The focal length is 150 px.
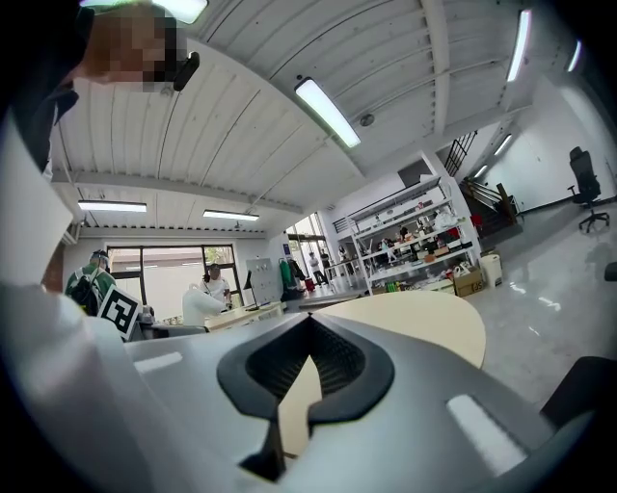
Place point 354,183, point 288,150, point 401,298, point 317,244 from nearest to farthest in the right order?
point 401,298, point 288,150, point 354,183, point 317,244

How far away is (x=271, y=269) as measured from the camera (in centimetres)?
413.5

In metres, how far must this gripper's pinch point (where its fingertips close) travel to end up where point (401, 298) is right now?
0.867

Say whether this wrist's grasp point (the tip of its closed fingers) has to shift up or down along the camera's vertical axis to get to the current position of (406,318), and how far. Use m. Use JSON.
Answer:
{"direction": "down", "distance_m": 0.274}

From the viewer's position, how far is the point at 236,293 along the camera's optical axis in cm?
375.3

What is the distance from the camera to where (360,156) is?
2.428 m

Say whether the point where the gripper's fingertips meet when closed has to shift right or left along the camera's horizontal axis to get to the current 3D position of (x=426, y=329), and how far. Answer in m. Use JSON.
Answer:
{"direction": "right", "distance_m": 0.381}

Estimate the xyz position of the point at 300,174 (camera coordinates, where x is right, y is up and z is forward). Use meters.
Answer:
(-0.249, 1.236, 2.546)

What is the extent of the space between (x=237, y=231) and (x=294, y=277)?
92.01 inches

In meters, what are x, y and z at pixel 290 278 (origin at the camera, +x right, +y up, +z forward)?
(-0.751, -1.232, 4.602)

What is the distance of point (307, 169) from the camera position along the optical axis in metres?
2.470

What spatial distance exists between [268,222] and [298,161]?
241.0cm

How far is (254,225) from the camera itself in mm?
4070

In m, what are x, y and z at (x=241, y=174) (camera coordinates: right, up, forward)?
(-1.162, 1.070, 2.072)

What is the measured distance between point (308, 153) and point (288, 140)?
1.408 ft

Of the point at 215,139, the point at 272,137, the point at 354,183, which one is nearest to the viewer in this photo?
the point at 215,139

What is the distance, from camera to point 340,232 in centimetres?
609.6

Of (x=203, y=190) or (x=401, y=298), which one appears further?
(x=203, y=190)

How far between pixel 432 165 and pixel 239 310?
4.030 metres

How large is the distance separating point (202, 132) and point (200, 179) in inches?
33.42

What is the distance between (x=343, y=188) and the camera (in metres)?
3.203

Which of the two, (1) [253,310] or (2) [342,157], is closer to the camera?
(1) [253,310]

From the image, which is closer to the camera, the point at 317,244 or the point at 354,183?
the point at 354,183

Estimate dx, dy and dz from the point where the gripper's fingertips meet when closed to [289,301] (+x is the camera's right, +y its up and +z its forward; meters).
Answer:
(-0.723, -1.801, 4.073)

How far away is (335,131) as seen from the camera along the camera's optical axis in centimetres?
144.2

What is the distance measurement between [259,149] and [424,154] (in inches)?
115.32

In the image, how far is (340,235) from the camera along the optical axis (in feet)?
20.036
